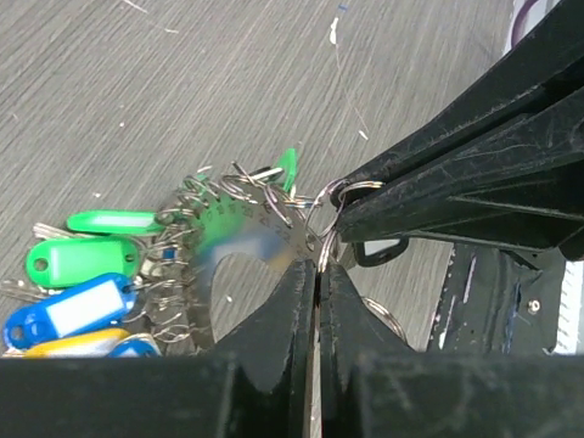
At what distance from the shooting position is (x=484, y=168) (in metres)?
0.143

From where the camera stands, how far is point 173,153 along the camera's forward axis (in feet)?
0.989

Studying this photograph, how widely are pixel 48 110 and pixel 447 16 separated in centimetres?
35.8

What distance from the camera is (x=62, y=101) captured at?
0.284m

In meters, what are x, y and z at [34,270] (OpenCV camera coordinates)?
(-0.117, 0.023, 0.246)

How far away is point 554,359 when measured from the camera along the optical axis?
0.034 meters

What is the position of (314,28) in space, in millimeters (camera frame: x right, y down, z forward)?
(17, -142, 390)

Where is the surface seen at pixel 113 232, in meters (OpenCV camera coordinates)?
(-0.086, 0.007, 0.261)

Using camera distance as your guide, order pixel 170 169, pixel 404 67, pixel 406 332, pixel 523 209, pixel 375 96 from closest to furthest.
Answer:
pixel 523 209 → pixel 170 169 → pixel 406 332 → pixel 375 96 → pixel 404 67

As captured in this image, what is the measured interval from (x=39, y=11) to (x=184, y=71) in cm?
8.3

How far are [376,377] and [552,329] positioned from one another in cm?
40.2

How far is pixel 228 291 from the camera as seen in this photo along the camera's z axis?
286mm

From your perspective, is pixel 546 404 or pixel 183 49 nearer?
pixel 546 404

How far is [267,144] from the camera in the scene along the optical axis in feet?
1.091

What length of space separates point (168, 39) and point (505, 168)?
0.251 meters

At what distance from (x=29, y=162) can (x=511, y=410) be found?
0.907 feet

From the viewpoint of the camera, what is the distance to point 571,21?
0.434 ft

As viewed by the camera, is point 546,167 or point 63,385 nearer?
point 63,385

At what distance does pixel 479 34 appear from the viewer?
0.489 metres

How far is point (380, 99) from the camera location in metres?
0.394

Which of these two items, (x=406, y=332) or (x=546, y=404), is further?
(x=406, y=332)

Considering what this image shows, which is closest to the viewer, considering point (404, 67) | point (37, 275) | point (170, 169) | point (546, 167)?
point (546, 167)

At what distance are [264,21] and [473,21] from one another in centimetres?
23.6
